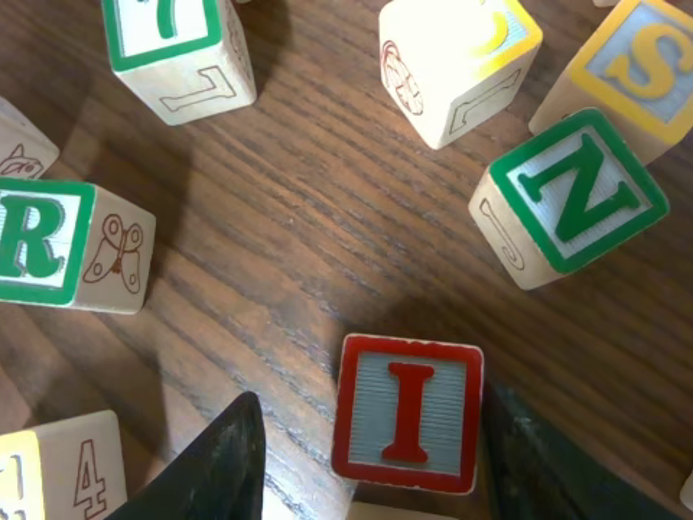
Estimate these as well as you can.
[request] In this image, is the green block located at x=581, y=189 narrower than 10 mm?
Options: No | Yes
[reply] No
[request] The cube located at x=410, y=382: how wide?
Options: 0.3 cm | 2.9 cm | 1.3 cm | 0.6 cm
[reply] 2.9 cm
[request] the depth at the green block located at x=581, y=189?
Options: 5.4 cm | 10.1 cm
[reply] 10.1 cm
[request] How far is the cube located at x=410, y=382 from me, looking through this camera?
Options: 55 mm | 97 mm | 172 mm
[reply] 97 mm
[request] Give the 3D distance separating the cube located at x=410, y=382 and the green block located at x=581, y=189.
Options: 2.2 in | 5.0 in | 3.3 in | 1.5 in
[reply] 2.2 in
